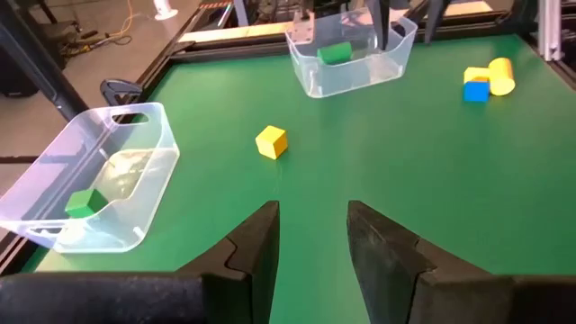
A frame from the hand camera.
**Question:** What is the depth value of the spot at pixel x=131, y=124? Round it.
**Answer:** About 43 cm

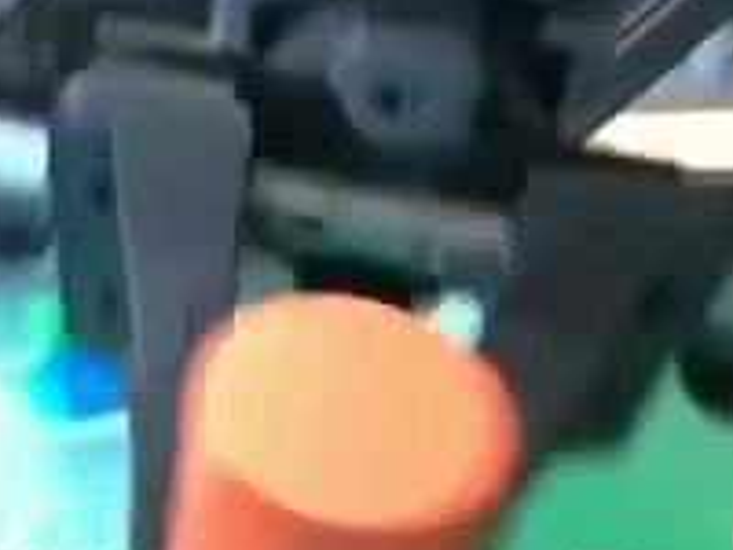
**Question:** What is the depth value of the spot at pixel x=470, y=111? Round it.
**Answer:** About 18 cm

